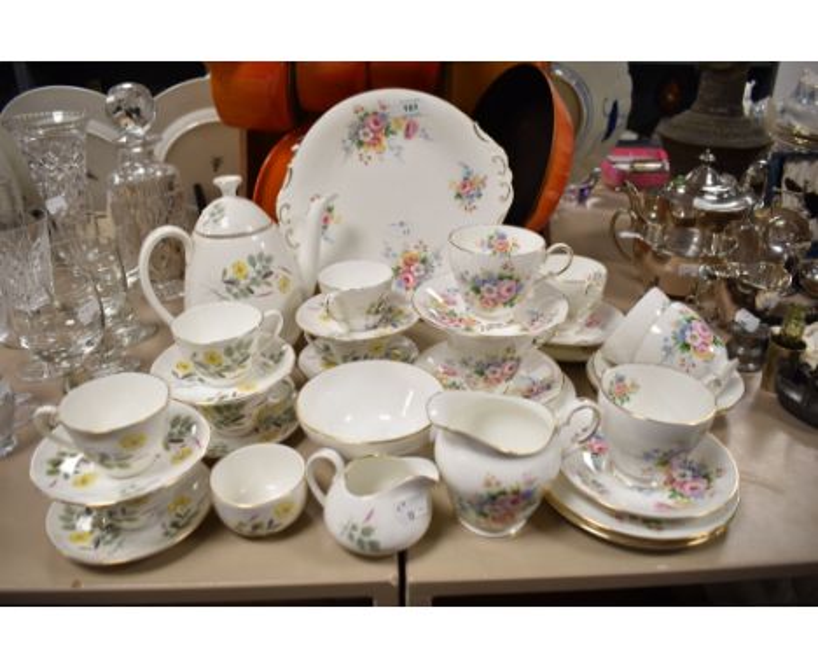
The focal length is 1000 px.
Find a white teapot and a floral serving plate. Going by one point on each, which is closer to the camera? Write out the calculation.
White teapot: at (242, 257), depth ≈ 102.0 cm
Floral serving plate: at (395, 180), depth ≈ 116.5 cm
Depths: 102.0 < 116.5
Closer to the camera: white teapot
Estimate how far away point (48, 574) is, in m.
0.845
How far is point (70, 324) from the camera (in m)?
1.052
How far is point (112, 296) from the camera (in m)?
1.144
